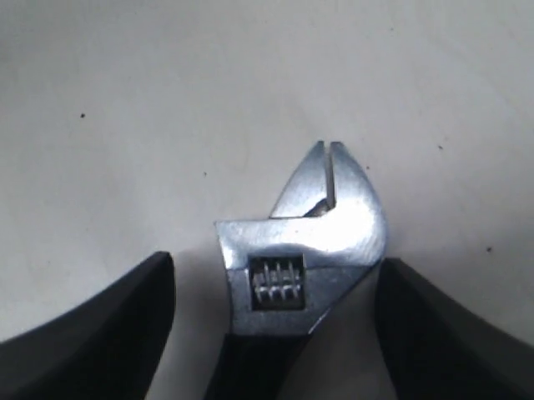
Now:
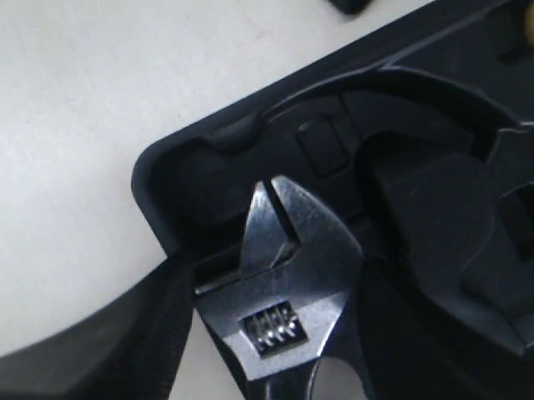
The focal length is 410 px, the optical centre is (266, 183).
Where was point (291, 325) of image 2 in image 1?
moved
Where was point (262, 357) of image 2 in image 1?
moved
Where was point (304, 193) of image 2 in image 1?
moved
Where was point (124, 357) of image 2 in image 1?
on the gripper
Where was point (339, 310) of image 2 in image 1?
moved
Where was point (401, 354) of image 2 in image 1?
on the gripper
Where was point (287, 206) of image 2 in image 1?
moved
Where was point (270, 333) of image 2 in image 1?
moved
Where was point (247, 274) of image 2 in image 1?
moved
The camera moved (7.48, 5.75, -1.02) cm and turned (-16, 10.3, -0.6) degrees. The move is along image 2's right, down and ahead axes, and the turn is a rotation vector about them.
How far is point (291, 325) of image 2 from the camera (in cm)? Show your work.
Same point in image 1: it moved, so can't triangulate
Depth by eye: about 11.8 cm
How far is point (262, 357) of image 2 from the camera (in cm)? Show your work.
Same point in image 1: it moved, so can't triangulate
Depth by eye: about 11.9 cm
